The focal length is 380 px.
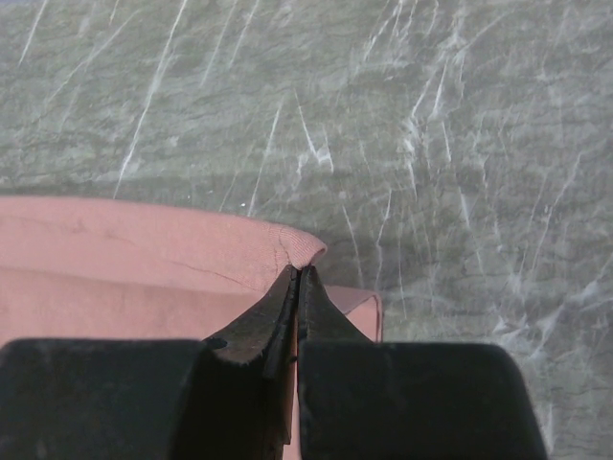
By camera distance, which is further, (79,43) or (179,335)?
(79,43)

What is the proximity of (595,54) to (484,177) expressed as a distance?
0.322ft

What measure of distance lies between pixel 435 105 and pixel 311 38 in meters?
0.102

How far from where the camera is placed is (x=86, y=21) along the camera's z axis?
0.324 meters

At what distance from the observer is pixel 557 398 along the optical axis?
21.3cm

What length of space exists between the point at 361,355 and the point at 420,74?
0.833 ft

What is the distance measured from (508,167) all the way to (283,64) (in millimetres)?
170

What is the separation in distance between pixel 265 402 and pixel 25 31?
434 millimetres

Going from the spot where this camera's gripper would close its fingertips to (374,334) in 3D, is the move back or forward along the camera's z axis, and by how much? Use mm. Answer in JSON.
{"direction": "forward", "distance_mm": 90}

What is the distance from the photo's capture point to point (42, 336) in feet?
0.992

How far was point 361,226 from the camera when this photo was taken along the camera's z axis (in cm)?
25.0

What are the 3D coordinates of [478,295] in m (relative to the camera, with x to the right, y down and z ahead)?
(0.100, 0.041, 0.228)

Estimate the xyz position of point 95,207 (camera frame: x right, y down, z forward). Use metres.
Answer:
(-0.168, -0.016, 0.288)

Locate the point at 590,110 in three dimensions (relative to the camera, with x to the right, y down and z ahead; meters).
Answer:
(0.166, -0.070, 0.223)

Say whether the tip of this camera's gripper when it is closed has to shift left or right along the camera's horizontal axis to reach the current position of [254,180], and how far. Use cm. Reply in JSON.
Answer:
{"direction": "left", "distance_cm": 3.8}

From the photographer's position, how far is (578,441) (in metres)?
0.209

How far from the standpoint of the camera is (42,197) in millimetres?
302

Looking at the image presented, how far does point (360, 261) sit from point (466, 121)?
11.3cm

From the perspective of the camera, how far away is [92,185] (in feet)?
1.003

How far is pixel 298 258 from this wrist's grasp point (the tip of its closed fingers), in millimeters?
7

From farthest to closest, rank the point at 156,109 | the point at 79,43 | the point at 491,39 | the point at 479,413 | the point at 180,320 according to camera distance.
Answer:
1. the point at 79,43
2. the point at 156,109
3. the point at 180,320
4. the point at 491,39
5. the point at 479,413

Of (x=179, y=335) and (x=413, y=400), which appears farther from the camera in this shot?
(x=179, y=335)

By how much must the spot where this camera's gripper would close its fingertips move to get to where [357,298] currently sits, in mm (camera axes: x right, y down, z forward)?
(33, 27, 94)

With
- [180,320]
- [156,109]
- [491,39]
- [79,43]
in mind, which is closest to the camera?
[491,39]

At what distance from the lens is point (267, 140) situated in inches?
10.70

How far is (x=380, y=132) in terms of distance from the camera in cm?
25.3

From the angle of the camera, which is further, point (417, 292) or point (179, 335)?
point (179, 335)
